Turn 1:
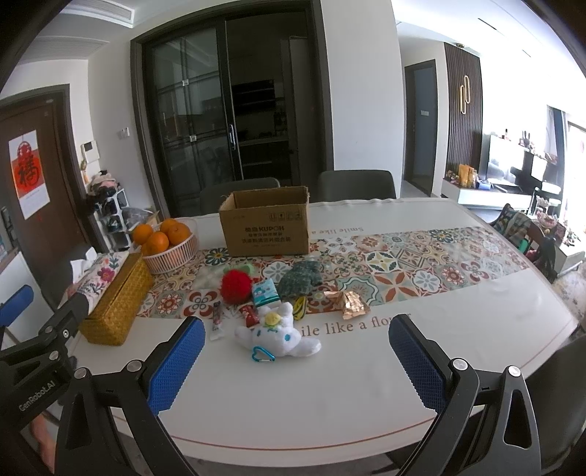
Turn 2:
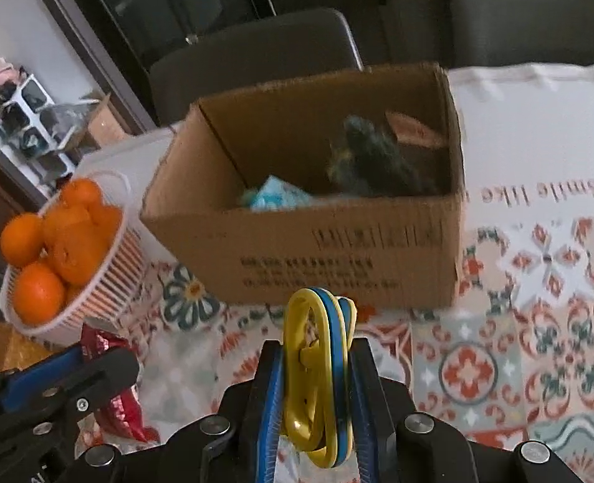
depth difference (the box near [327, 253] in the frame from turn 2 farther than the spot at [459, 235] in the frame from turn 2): 1.6 inches
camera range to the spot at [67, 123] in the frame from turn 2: 57.3 inches
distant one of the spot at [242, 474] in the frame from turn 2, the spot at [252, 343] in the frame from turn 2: the spot at [252, 343] in the frame from turn 2
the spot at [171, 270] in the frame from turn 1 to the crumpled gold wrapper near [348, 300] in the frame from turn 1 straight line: 20.1 inches
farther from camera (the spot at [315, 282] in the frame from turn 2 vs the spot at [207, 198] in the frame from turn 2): the spot at [207, 198] in the frame from turn 2
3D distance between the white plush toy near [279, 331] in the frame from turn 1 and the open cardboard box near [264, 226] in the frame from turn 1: 11.7 inches
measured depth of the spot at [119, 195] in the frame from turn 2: 19.6 inches
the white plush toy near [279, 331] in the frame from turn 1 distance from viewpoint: 13.9 inches
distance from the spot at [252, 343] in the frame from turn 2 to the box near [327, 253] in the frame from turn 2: 5.6 inches
